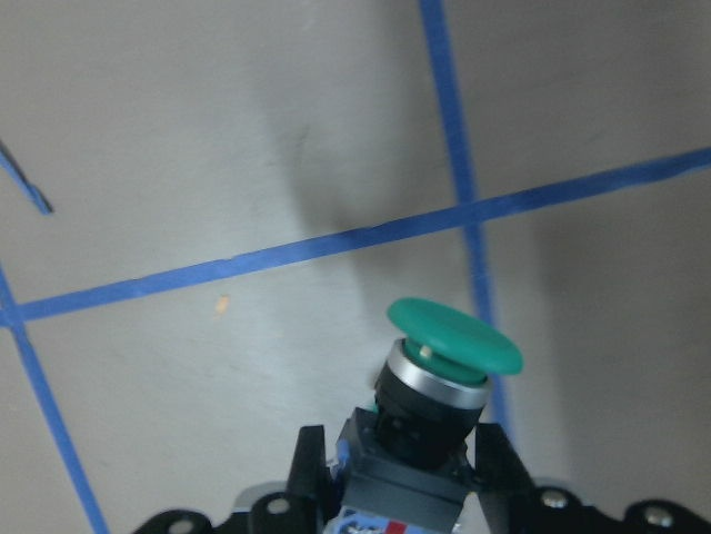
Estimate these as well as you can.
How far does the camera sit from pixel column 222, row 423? 28.3 centimeters
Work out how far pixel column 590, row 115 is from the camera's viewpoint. 23.0 centimeters
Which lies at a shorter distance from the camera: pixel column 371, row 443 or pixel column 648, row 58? pixel column 371, row 443
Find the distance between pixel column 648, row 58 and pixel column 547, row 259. 9.7 centimeters
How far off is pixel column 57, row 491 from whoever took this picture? 30.2 centimeters
